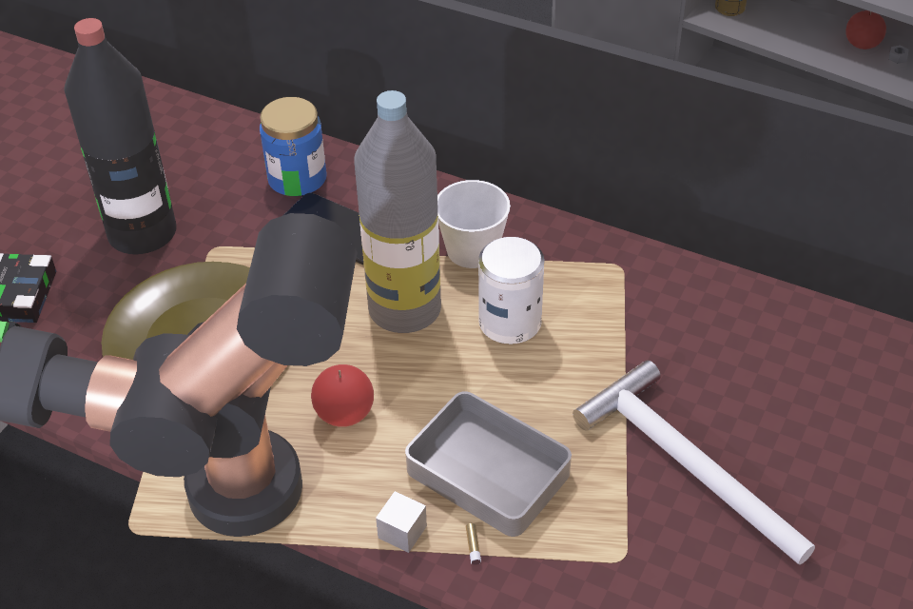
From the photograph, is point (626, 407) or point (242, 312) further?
point (626, 407)

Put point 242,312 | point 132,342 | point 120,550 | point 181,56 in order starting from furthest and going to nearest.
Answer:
1. point 120,550
2. point 181,56
3. point 132,342
4. point 242,312

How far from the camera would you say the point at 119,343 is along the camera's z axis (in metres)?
1.525

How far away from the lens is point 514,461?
55.65 inches

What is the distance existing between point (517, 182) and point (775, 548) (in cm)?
74.6

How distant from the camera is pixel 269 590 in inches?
92.06

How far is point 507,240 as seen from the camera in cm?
149.4

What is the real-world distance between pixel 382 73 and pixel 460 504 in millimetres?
748

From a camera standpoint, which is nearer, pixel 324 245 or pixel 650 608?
pixel 324 245

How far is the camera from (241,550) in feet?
7.861

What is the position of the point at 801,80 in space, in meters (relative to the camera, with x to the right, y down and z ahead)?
(0.721, -0.468, 2.744)

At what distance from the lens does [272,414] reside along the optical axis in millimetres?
1467

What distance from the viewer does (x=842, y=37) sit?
8.400 ft

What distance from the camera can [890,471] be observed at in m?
1.402

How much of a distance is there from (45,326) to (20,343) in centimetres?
34.0

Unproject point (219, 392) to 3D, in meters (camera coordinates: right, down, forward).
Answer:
(-0.214, 0.080, 1.186)

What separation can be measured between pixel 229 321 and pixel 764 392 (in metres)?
0.639
